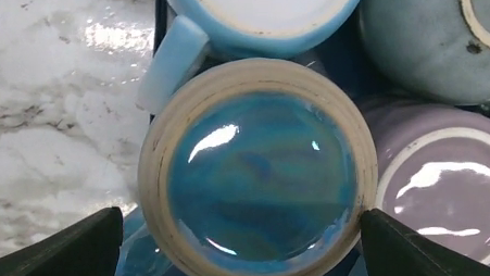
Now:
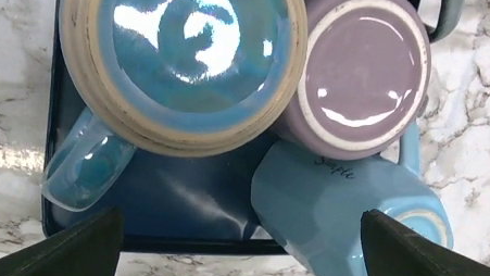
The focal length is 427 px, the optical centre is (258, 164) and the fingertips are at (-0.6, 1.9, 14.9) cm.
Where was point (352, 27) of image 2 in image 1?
[429, 160]
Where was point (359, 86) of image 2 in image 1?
[444, 215]
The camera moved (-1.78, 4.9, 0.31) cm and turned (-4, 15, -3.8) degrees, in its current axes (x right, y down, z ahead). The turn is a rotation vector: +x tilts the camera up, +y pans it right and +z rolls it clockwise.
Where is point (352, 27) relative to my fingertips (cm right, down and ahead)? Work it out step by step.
Match in image 1: (429, 160)
Lens distortion: small
Without the rotation = (429, 160) rotated by (4, -15, 3.8) degrees = (310, 138)
Disparity in y = 138 - 27 = 111 px
Pixels from centre = 138 - 164 = -26 px
Depth = (focal length * move down - pixels from centre * move ahead) / disparity = (427 * 4.9 - (-26) * 0.31) / 111 = (2092.3 - (-8.06)) / 111 = 2100.36 / 111 = 18.9 cm
Right of the camera = (x - centre x) * depth / focal length = (352 - 258) * 18.9 / 427 = 4.2 cm
Down from the camera = (y - centre y) * depth / focal length = (27 - 164) * 18.9 / 427 = -6.1 cm
From the fingertips = (right, down, depth) - fingertips = (4.2, -6.1, 18.9) - (-0.6, 1.9, 14.9) = (4.8, -8.0, 4.0) cm
Would closing now pinch that exact spot? no
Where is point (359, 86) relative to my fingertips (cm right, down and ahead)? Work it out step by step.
Match in image 1: (444, 215)
Lens distortion: small
Without the rotation = (444, 215) rotated by (4, -15, 3.8) degrees = (319, 190)
Disparity in y = 190 - 86 = 104 px
Pixels from centre = 190 - 164 = 26 px
Depth = (focal length * move down - pixels from centre * move ahead) / disparity = (427 * 4.9 - 26 * 0.31) / 104 = (2092.3 - 8.06) / 104 = 2084.24 / 104 = 20.0 cm
Right of the camera = (x - centre x) * depth / focal length = (359 - 258) * 20.0 / 427 = 4.7 cm
Down from the camera = (y - centre y) * depth / focal length = (86 - 164) * 20.0 / 427 = -3.7 cm
From the fingertips = (right, down, depth) - fingertips = (4.7, -3.7, 20.0) - (-0.6, 1.9, 14.9) = (5.3, -5.6, 5.1) cm
Would closing now pinch that exact spot? no
